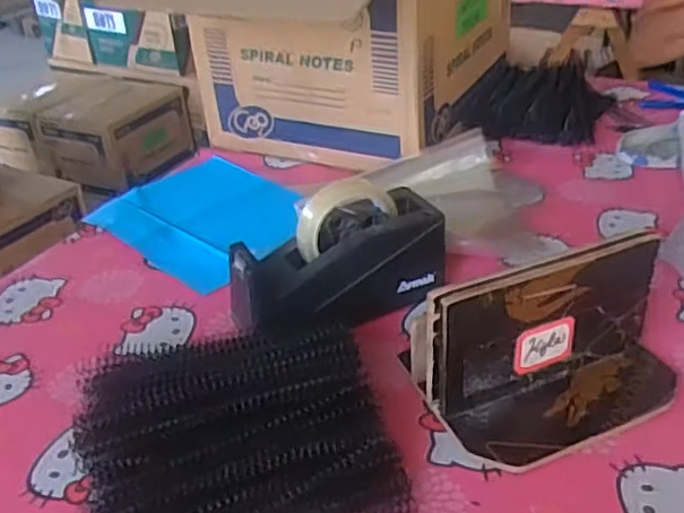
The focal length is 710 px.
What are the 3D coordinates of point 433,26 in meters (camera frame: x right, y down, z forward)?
(0.116, -0.291, 0.895)

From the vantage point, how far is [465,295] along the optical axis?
51.3cm

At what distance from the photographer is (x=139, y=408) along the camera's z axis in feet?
1.768

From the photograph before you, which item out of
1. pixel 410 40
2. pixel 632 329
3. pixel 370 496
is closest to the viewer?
pixel 370 496

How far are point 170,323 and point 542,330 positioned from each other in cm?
36.6

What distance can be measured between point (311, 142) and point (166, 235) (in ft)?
0.874

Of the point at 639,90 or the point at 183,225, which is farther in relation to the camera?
the point at 639,90

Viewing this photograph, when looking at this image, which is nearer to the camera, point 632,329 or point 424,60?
point 632,329

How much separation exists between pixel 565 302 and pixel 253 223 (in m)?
0.435

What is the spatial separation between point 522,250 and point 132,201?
0.504 m

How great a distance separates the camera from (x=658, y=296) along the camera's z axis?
2.264 ft

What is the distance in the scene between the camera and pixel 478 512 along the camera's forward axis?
493mm

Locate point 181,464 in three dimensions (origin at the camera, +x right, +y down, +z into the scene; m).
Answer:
(-0.112, 0.146, 0.503)

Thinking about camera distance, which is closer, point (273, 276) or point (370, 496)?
point (370, 496)

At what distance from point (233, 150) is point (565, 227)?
1.657 ft

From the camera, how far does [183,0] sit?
958 millimetres

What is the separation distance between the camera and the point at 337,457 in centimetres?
51.6

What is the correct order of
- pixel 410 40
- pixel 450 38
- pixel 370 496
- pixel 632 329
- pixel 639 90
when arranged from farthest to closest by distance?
pixel 639 90
pixel 450 38
pixel 410 40
pixel 632 329
pixel 370 496

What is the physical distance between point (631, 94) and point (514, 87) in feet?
0.731

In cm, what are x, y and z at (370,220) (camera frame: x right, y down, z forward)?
(2.7, -3.4, 68.3)

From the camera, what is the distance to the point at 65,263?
32.72 inches

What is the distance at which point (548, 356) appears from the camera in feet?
1.880

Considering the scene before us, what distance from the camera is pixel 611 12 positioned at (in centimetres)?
211.2
